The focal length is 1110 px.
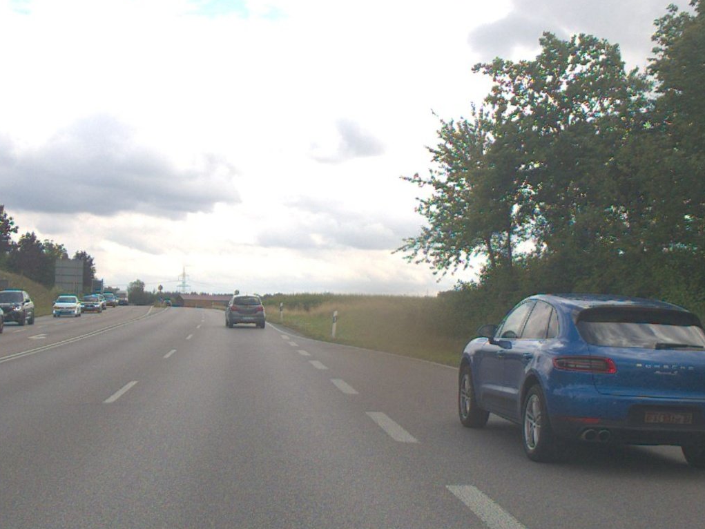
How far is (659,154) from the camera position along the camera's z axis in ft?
99.9

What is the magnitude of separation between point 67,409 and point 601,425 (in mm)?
7570

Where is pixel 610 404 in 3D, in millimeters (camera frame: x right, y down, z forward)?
(2220, 1157, 9834)

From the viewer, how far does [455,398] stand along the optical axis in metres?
17.7

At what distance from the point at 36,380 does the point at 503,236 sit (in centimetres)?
2304

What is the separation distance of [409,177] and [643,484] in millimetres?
34119

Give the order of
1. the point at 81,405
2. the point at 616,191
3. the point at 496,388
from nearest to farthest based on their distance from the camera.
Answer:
the point at 496,388, the point at 81,405, the point at 616,191

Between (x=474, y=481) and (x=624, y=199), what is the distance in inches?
963

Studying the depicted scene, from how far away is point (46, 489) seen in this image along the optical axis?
8.61 m

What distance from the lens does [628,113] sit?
3490 centimetres

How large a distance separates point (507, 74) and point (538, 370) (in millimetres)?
27449

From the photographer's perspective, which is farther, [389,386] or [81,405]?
[389,386]

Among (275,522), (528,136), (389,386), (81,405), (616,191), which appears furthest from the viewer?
(528,136)

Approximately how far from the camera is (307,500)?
330 inches

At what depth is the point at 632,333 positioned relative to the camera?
10133 mm

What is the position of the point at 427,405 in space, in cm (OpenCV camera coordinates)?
(108, 195, 1627)

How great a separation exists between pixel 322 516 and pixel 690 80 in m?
18.6

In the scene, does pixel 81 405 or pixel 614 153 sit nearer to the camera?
pixel 81 405

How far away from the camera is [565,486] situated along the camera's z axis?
9.39 metres

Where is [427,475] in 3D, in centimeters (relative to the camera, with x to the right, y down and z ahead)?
(65, 175, 975)

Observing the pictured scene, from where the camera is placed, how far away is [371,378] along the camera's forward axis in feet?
69.2

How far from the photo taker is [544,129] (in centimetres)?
3711
